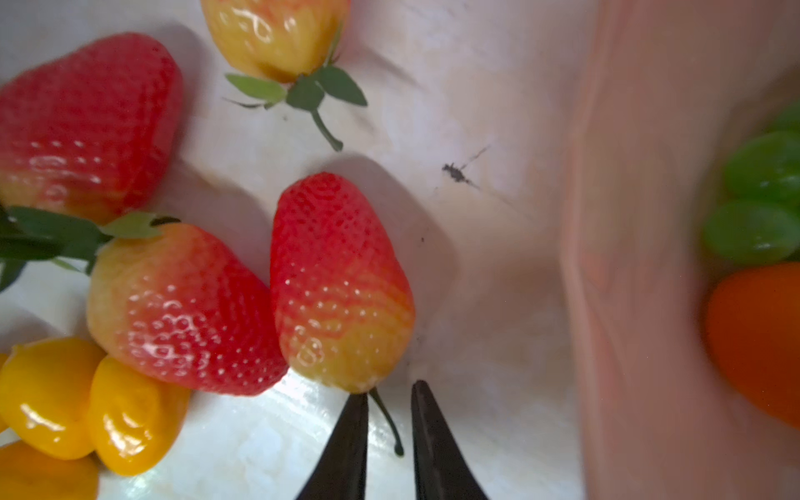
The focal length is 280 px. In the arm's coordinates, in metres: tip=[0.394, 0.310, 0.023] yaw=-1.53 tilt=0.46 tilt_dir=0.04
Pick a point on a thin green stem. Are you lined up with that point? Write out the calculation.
Thin green stem: at (393, 429)
Where the gripper would land: (392, 388)
Error right in the image ~ 0.000 m
Error up in the image ~ -0.015 m
Image right, in the arm's axes = (cos(yaw), sin(yaw)) = (cos(-1.53), sin(-1.53)) = (0.041, -0.999)
Image up, in the arm's axes = (-sin(yaw), cos(yaw)) = (0.999, 0.041)
Move = error right * image right + error up * image up = 0.000 * (0.041, -0.999) + (-0.015) * (0.999, 0.041) = (-0.015, -0.001) m
Goal = tip + move = (0.394, 0.310) + (-0.015, -0.001) = (0.379, 0.309) m
Distance to move = sqrt((-0.015)**2 + (-0.001)**2) = 0.015 m
Lined up (within 0.02 m)? 0.015 < 0.02, so yes
